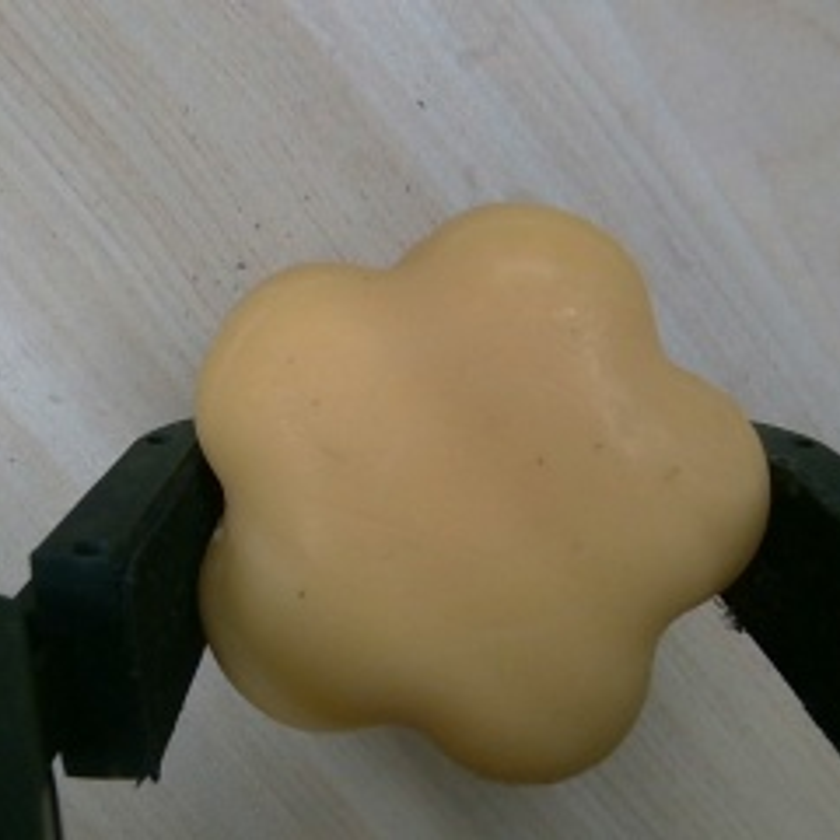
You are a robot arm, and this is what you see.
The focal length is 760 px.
Please check if the smooth soap bar @ 491,477's width goes beyond 2.8 inches.
[1] Yes
[2] No
Answer:
2
How far into the scene is the smooth soap bar @ 491,477, counting from the camera?
[1] 3 inches
[2] 26 inches
[3] 13 inches
[4] 6 inches
Answer:
1
